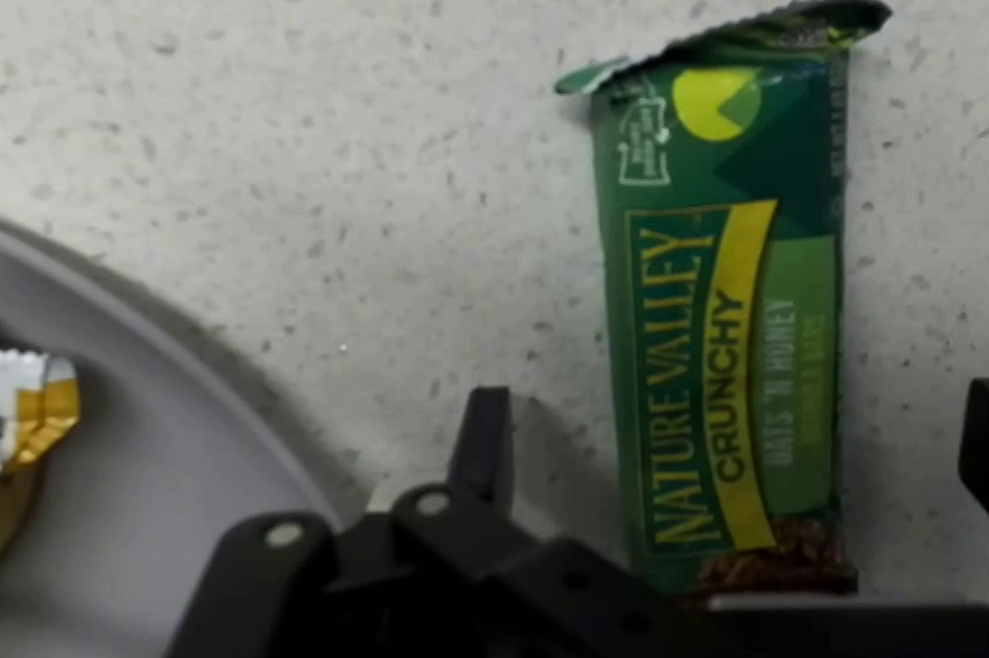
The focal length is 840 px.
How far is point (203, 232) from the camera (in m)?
0.154
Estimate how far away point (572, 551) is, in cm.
9.5
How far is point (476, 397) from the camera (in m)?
0.151
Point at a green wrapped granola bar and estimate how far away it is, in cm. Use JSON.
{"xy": [721, 296], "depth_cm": 14.4}
